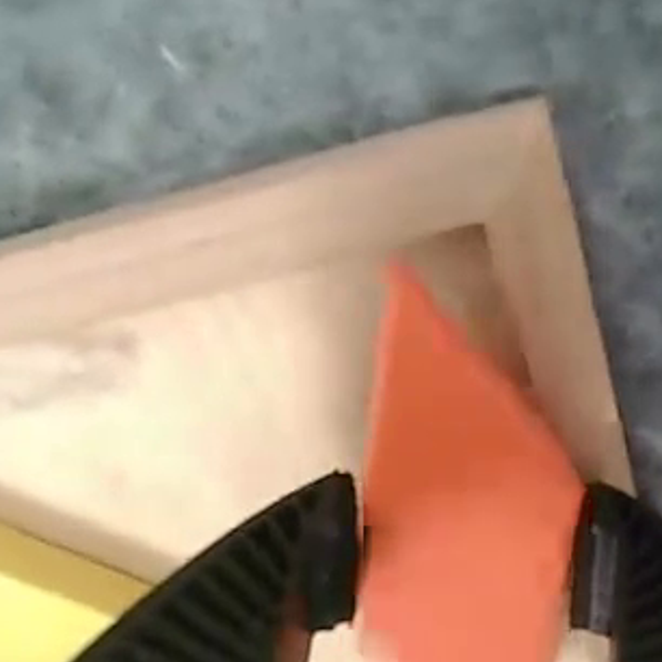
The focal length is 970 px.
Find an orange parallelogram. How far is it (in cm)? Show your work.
Position in the image: (446, 420)
Endpoints: (364, 517), (571, 538)
Apparent span = sqrt((571 - 364)^2 + (538 - 517)^2) = 208 px
True span: about 2.6 cm
Depth = focal length * true span / apparent span = 970 * 2.6 / 208 = 12.1 cm
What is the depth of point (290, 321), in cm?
11.9
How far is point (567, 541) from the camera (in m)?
0.122
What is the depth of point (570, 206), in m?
0.105
